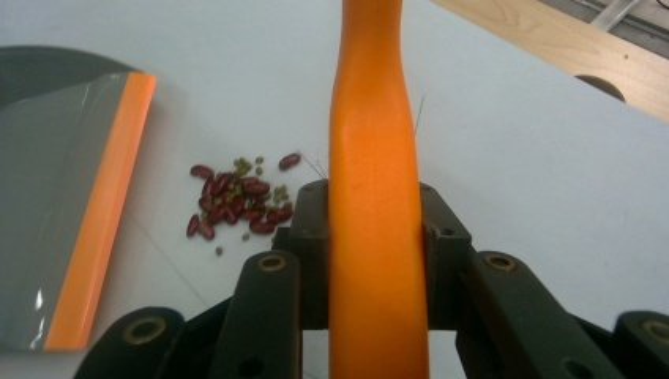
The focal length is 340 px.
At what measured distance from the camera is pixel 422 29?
290mm

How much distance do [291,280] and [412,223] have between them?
3.3 centimetres

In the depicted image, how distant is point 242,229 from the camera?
20.9cm

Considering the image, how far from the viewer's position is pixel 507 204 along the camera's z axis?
21.6 cm

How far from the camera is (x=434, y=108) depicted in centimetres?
25.2

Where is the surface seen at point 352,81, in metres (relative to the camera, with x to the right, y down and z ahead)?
(0.005, -0.030, 0.095)

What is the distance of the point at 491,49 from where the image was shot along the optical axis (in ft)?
0.915

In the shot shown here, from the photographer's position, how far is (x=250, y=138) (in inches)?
9.46

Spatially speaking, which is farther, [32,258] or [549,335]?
[32,258]

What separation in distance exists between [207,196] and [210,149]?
3.9 cm

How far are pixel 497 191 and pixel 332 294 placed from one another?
17.8 centimetres

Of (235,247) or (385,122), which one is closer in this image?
(385,122)

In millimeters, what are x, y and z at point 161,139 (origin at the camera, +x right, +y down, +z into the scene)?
(-121, -35, 240)

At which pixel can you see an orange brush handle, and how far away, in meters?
(376, 190), 0.085 meters

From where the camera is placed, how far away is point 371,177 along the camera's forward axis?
8.6 centimetres

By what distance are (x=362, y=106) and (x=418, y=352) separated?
0.061 meters

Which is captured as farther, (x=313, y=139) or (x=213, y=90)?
(x=213, y=90)

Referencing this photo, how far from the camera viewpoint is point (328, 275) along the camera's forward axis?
0.079m
